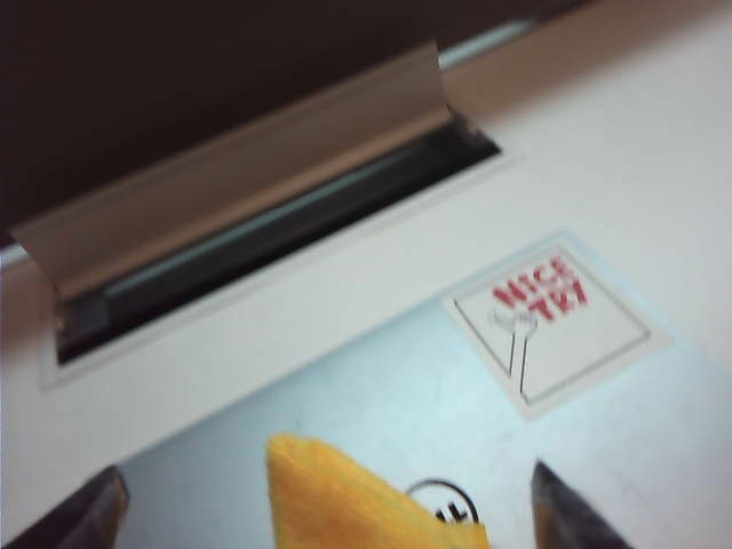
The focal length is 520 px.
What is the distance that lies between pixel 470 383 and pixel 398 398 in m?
0.040

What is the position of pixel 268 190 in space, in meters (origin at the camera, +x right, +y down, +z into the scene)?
(-0.093, -0.074, 0.451)

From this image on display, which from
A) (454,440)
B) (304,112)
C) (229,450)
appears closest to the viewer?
(454,440)

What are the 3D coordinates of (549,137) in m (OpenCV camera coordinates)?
(0.139, -0.111, 0.417)

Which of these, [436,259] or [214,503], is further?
[436,259]

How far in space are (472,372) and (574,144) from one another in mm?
222

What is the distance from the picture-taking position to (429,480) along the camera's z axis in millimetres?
251

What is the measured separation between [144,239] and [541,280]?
1.038 feet

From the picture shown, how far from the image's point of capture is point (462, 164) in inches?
16.50

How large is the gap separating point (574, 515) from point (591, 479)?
17.8cm

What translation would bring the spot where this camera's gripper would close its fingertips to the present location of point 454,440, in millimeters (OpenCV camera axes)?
(49, 45, 166)

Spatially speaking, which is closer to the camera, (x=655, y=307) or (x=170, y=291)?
(x=655, y=307)

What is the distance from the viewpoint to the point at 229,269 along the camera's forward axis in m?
0.400

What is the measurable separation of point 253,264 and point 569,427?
0.823 ft

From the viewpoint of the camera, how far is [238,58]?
0.406 m

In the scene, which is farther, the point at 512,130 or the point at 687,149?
the point at 512,130

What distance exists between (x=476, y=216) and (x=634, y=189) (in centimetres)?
11.0

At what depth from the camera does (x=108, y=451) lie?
1.049ft

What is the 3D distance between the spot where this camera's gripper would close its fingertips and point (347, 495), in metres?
0.106

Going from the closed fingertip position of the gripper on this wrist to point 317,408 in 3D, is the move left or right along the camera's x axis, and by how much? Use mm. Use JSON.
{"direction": "left", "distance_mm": 23}

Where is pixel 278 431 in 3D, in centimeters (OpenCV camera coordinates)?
(-5.3, 8.5, 28.3)

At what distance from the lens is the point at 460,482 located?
0.815ft

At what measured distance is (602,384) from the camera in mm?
264

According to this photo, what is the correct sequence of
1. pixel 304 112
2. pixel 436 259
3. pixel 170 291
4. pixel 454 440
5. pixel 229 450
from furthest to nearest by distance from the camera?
1. pixel 304 112
2. pixel 170 291
3. pixel 436 259
4. pixel 229 450
5. pixel 454 440

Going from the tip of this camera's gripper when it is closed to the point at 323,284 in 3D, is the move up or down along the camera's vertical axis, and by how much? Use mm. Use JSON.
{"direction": "up", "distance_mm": 32}

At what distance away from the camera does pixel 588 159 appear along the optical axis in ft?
1.287

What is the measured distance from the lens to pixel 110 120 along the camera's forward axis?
1.305 feet
